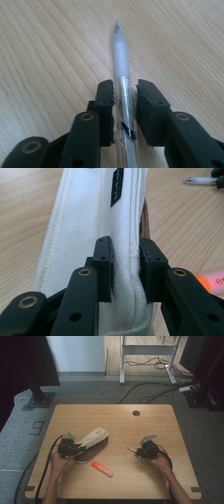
Straight-line distance, the white fabric pencil case near <98, 220> to point <148, 217>: 0.07 meters.
Relative to the camera, the white fabric pencil case near <98, 220> sits at a depth of 0.18 meters.
Straight-line distance, point <180, 265> to point <123, 222>: 0.12 meters.
From the viewpoint of this photo, point <123, 222> is 0.10 meters away.
